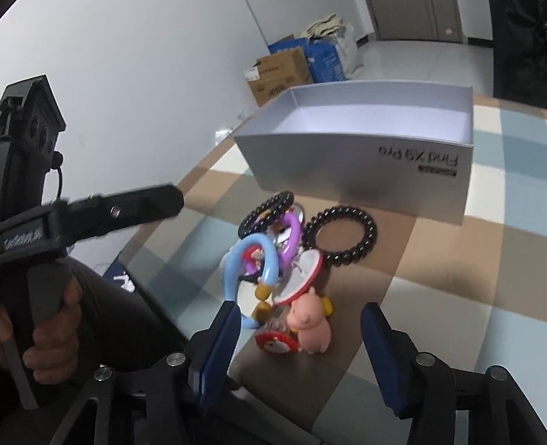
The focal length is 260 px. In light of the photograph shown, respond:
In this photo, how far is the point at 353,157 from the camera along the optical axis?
0.534ft

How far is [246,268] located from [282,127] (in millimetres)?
157

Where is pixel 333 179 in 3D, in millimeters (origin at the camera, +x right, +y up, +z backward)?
(44, 32, -190)

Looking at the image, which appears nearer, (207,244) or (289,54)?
(207,244)

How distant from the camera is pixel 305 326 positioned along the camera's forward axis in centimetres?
13.1

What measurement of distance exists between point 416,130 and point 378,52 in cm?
208.6

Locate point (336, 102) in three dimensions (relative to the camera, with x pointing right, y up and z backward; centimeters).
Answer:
(6.0, 12.2, -24.1)

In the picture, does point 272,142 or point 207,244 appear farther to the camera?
point 207,244

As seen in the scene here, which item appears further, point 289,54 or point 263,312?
point 289,54

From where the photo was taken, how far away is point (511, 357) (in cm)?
7.9

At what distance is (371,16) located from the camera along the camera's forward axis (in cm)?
177.9

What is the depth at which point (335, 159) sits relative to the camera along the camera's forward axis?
0.174m

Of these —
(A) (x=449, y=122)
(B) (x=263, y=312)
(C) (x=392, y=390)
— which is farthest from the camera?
(A) (x=449, y=122)

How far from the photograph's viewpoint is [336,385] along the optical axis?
0.115 metres

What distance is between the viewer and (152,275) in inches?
9.43

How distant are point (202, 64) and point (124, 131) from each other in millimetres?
459

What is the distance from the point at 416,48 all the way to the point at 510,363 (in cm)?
234.9

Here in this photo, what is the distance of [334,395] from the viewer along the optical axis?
0.366ft

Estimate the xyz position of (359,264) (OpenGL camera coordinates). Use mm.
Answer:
(54, -27, -160)

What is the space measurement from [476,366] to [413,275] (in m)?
0.068

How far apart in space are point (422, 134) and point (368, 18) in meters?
2.554

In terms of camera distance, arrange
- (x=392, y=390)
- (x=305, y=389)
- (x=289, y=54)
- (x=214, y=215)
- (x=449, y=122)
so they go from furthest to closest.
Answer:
1. (x=289, y=54)
2. (x=214, y=215)
3. (x=449, y=122)
4. (x=305, y=389)
5. (x=392, y=390)

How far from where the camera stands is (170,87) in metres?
0.950
